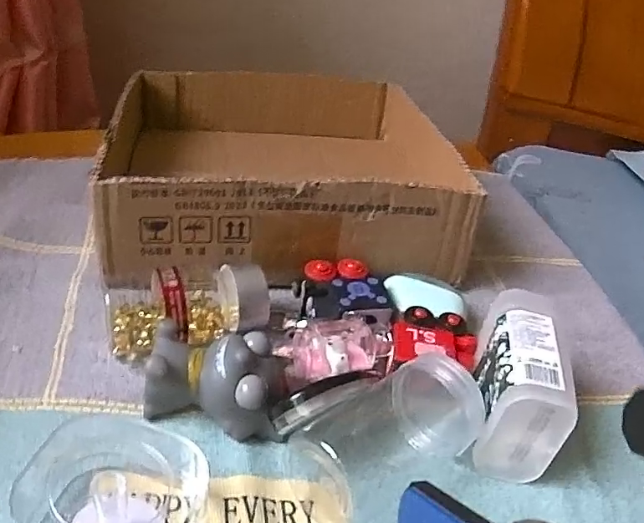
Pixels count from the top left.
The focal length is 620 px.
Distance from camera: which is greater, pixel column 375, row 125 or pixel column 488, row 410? Pixel column 375, row 125.
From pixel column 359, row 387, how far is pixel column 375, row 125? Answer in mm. Somewhere around 381 mm.
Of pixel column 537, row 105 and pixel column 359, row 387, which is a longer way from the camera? It's pixel column 537, row 105.
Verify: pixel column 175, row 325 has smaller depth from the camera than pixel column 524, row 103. yes
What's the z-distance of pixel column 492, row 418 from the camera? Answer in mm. About 285 mm.
